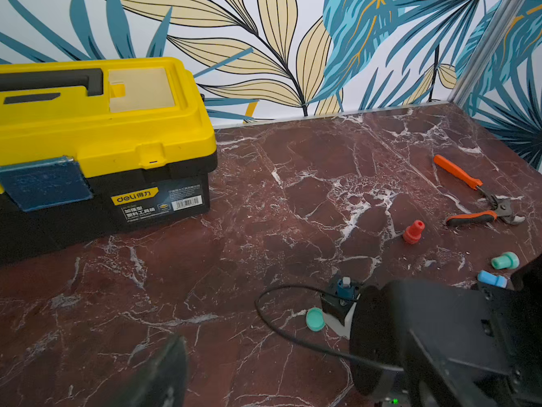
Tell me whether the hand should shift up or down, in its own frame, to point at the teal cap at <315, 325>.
down
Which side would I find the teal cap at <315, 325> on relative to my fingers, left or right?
right
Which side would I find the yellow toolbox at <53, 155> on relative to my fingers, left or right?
left
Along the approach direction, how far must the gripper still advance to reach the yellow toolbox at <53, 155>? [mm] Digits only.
201
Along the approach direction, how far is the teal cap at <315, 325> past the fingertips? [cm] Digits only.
18.3
